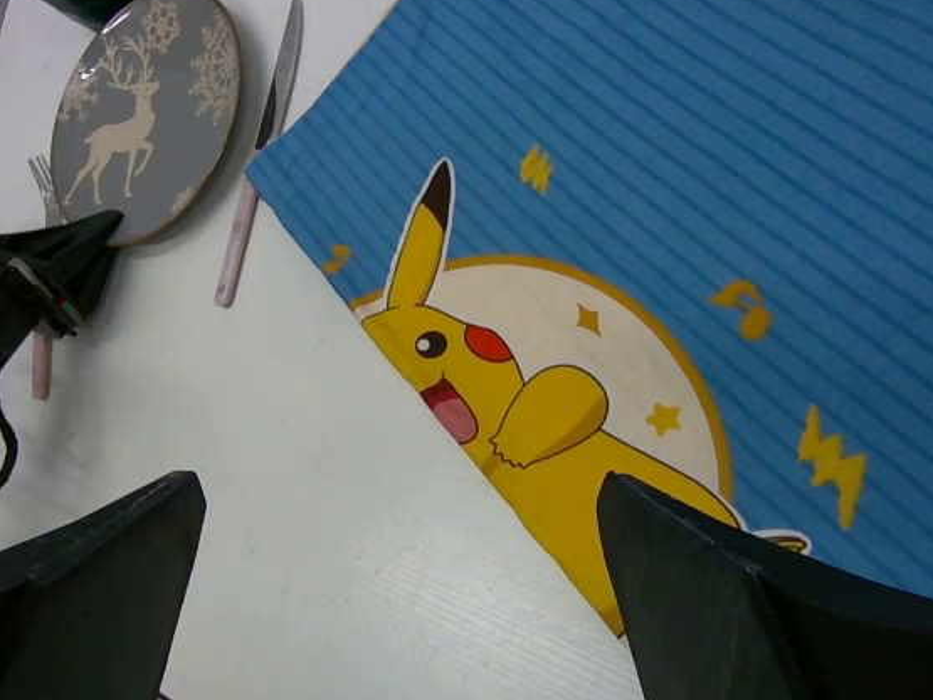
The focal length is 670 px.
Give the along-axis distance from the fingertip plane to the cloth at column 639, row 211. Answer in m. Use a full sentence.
The remaining forward travel before the fingers are even with the cloth at column 639, row 211 is 0.21 meters.
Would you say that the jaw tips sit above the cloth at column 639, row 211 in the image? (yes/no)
No.
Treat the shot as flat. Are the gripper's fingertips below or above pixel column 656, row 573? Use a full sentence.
The gripper's fingertips appear above pixel column 656, row 573 in the shot.
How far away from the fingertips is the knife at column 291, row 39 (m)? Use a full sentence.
The separation between the fingertips and the knife at column 291, row 39 measures 0.43 meters.
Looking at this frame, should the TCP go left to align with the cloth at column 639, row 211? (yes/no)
No.
